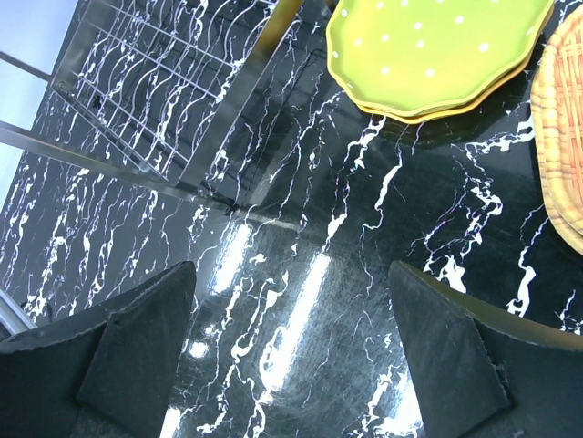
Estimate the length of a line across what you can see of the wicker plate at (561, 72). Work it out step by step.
True size ~ 14.7 cm
Edge pixels: (560, 25), (560, 214)
Size in the image = 214 - 25 = 189 px
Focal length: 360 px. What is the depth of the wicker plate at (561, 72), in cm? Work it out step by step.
Depth = focal length * true size / size in the image = 360 * 14.7 / 189 = 28.0 cm
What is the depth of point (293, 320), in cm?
38.4
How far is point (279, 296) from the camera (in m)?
0.397
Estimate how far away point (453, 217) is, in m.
0.324
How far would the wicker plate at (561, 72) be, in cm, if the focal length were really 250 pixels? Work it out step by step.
Depth = focal length * true size / size in the image = 250 * 14.7 / 189 = 19.4 cm
